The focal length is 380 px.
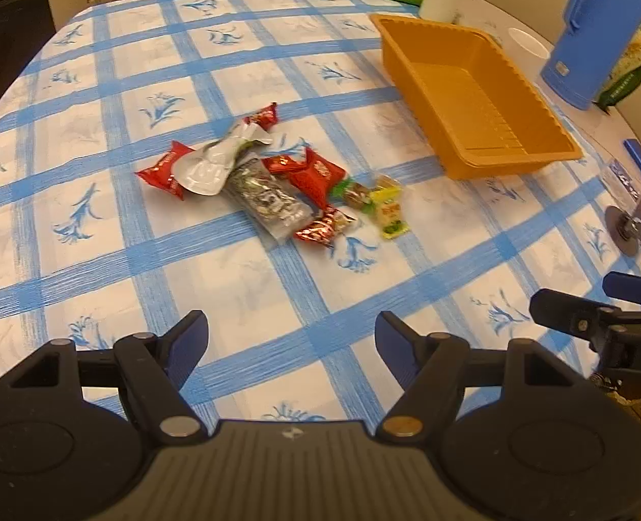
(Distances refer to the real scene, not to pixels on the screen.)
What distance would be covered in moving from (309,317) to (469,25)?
0.62 m

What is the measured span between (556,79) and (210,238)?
692 millimetres

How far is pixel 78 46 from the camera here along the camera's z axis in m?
0.40

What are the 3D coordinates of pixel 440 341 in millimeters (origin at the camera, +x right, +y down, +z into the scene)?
(33, 23, 101)

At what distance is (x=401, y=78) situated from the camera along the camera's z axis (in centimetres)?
42.4

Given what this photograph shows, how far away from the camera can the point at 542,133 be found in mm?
426

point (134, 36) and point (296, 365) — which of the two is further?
point (134, 36)

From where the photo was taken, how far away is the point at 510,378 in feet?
0.25

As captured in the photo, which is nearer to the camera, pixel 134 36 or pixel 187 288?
pixel 187 288

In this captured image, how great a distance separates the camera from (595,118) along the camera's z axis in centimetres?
58.4

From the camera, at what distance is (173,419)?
6.3cm

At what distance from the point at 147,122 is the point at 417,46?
38.6cm

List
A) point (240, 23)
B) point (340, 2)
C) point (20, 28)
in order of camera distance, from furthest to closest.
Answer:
point (20, 28) > point (340, 2) > point (240, 23)

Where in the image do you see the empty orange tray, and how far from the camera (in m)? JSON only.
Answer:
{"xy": [474, 97], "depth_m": 0.491}

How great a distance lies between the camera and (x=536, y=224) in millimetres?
400

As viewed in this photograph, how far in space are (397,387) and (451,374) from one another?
8.77 inches

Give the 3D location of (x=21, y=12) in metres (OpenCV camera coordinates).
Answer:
(-1.986, -1.613, 1.513)

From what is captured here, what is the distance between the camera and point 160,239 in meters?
0.30
